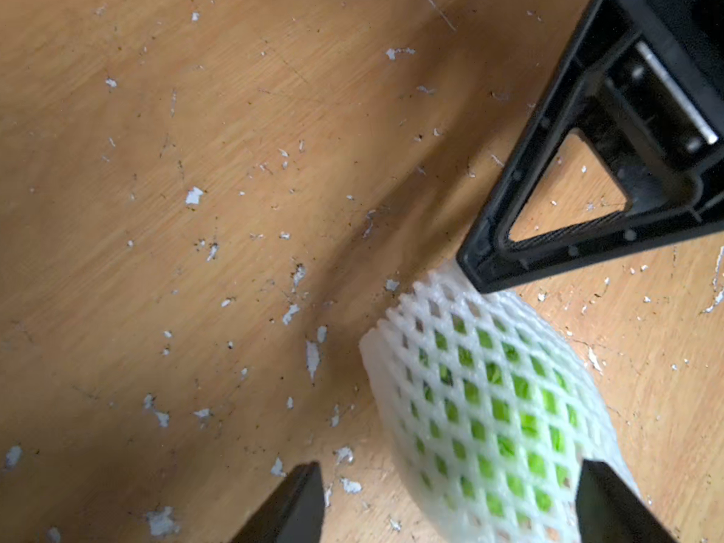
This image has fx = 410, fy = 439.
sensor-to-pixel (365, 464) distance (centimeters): 17.9
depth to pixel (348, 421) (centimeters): 18.1
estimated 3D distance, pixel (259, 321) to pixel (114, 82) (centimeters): 11.3
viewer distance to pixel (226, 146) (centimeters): 19.5
